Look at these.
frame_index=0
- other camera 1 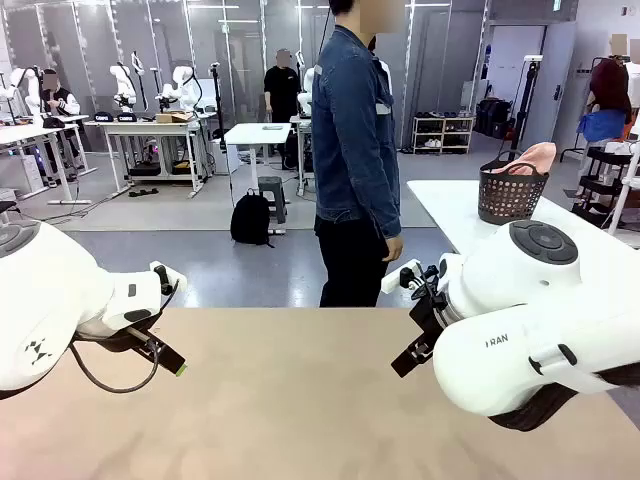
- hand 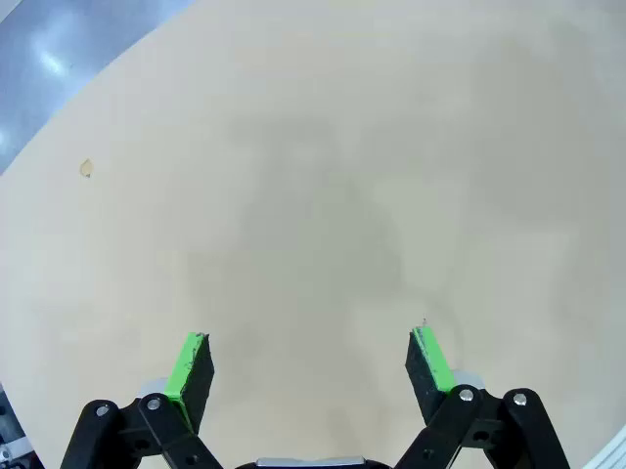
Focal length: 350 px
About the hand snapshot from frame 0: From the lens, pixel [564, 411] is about 219 mm away.
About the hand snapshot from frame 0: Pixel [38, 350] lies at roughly 273 mm from the camera.
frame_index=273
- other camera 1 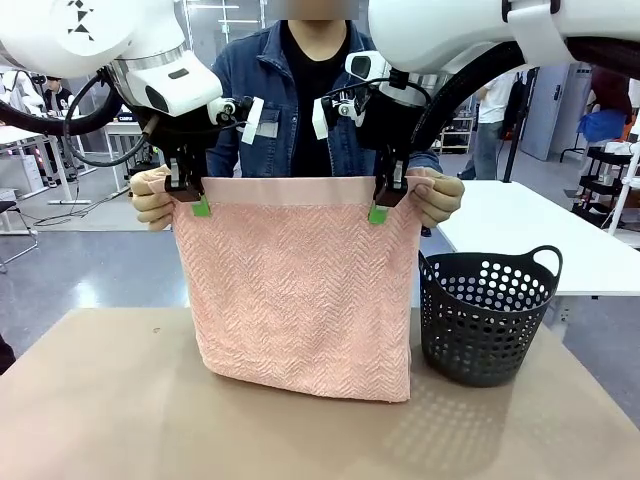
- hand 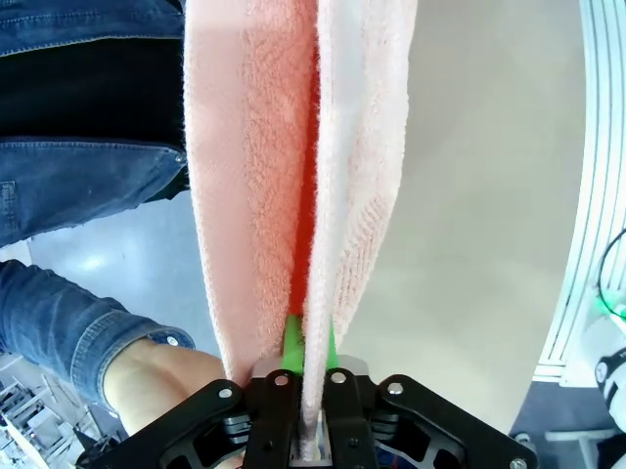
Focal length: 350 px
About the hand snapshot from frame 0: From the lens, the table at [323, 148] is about 266 mm away.
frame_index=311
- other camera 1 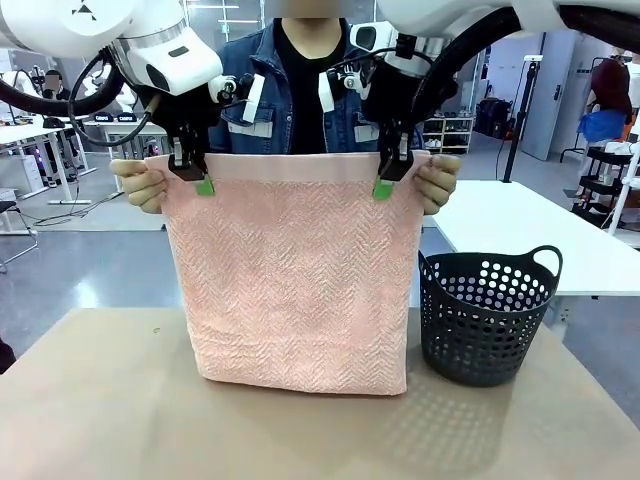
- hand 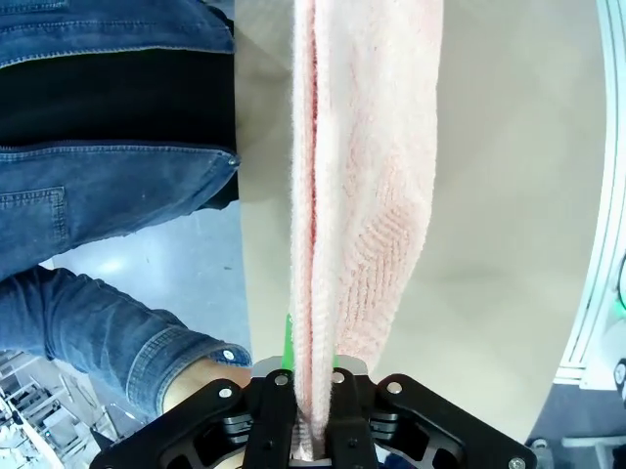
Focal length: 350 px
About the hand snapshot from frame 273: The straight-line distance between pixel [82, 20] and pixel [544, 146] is 607 mm.
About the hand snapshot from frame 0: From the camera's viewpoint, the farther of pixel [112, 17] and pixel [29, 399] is pixel [112, 17].
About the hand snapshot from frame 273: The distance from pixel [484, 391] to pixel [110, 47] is 771 mm.
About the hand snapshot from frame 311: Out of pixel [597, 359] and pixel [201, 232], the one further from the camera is pixel [201, 232].
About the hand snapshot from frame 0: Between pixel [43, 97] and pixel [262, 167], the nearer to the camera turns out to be pixel [262, 167].
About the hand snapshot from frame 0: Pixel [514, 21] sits 264 mm from the camera.
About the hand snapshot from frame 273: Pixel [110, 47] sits 338 mm from the camera.
